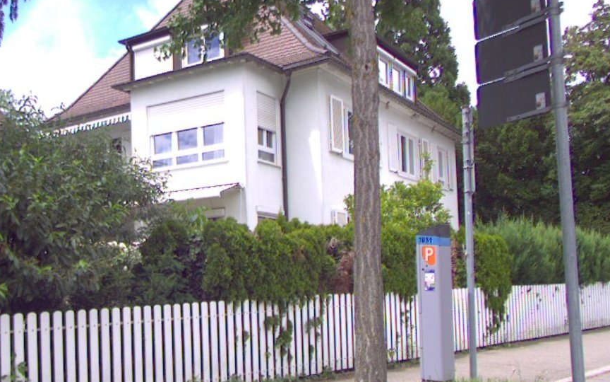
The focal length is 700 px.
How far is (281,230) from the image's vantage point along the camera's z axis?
33.2 feet

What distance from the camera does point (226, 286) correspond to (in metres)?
8.28

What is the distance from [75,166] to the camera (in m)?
8.17

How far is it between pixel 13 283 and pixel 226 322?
2.75 m

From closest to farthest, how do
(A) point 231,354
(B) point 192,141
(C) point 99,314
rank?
(C) point 99,314, (A) point 231,354, (B) point 192,141

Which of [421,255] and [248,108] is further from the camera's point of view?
[248,108]

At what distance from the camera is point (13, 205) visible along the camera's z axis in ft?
20.1

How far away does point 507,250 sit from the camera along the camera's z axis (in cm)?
1387

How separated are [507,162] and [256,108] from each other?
686 inches

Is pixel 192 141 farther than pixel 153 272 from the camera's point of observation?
Yes

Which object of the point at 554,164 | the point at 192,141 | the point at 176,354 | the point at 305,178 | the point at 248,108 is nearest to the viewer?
the point at 176,354

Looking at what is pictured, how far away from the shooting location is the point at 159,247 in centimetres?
846

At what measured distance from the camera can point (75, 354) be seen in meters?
6.73

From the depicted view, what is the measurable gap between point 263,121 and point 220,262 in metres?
10.3

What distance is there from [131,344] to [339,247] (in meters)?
4.29

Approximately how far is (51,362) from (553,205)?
27.3 meters

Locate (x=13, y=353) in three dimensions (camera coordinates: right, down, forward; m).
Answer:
(-2.60, 1.40, 5.88)

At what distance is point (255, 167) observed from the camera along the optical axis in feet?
57.5

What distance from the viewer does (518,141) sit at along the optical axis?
30159 mm

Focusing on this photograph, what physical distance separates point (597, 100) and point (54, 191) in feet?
81.9

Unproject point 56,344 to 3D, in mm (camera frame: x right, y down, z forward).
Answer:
(-2354, 1401, 6309)

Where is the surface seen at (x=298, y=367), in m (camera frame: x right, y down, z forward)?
(-0.09, 2.17, 9.05)

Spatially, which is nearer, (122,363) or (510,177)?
(122,363)
